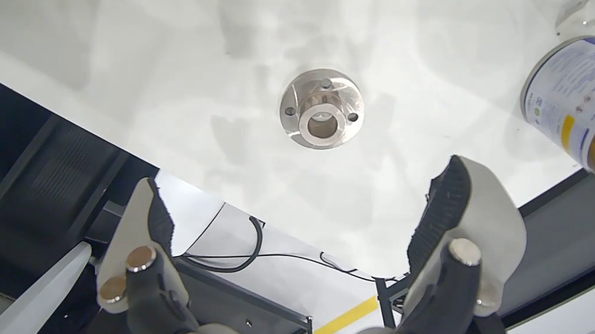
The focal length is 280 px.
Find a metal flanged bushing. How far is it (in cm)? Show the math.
Position in the image: (322, 104)
Endpoints: (279, 108), (363, 108)
Span in the image = 363 - 279 = 84 px
Physical span ≈ 5.6 cm
Depth = focal length × physical span / span in the image = 280 × 5.6 / 84 = 18.7 cm
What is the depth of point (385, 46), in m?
0.167
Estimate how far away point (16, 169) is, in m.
0.501
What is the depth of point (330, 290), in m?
1.374
